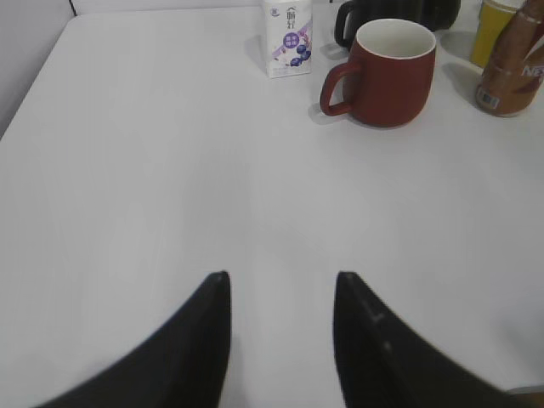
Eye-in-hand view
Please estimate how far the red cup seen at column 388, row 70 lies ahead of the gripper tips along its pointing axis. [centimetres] 31.1 centimetres
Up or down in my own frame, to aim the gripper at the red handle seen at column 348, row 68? up
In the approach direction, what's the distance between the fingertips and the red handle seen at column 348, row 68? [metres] 0.328 metres
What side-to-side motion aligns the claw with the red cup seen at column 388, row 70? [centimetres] right 10.4 centimetres
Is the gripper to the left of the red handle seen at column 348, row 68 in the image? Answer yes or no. yes
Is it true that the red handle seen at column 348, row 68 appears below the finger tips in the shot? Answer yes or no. no
